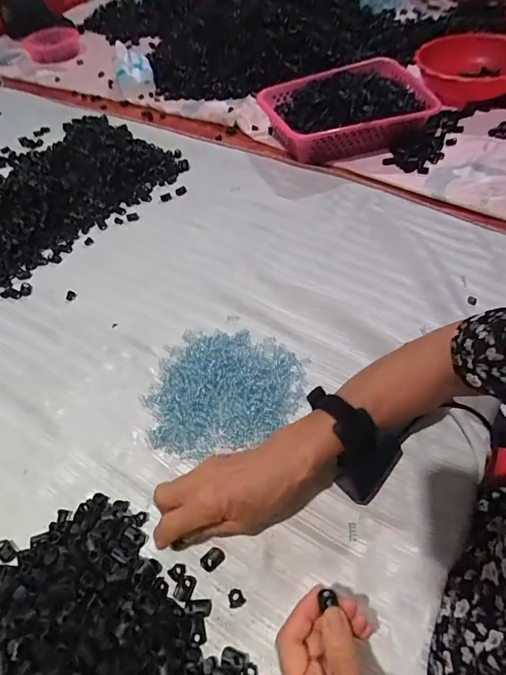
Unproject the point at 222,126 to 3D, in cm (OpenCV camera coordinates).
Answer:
(-6.7, -46.1, 89.5)

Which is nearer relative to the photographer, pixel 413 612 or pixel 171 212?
pixel 413 612

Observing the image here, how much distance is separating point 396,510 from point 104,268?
0.520 meters

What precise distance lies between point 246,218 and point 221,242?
8.5cm

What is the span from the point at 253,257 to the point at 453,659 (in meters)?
0.507

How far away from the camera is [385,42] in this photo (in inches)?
48.13

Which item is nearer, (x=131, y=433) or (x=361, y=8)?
(x=131, y=433)

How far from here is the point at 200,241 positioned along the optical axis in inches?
25.97

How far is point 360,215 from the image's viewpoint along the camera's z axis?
67.9 cm

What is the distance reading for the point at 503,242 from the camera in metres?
0.637

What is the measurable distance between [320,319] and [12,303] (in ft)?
1.465

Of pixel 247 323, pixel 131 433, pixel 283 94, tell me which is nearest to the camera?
pixel 131 433

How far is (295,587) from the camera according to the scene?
1.183 feet

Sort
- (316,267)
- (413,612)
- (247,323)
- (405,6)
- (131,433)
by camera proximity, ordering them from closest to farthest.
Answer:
(413,612), (131,433), (247,323), (316,267), (405,6)

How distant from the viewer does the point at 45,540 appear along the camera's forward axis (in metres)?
0.388

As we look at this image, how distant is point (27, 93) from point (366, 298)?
1.049 m

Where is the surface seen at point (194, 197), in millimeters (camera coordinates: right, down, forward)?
(-105, -252, 738)

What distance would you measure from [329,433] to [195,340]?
0.233m

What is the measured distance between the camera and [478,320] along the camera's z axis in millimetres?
368

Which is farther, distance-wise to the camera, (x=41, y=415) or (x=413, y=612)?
(x=41, y=415)

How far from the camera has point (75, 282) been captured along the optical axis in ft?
2.022

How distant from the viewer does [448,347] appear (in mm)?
375

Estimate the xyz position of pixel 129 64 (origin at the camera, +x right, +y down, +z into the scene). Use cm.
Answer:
(-29.9, -66.1, 99.2)
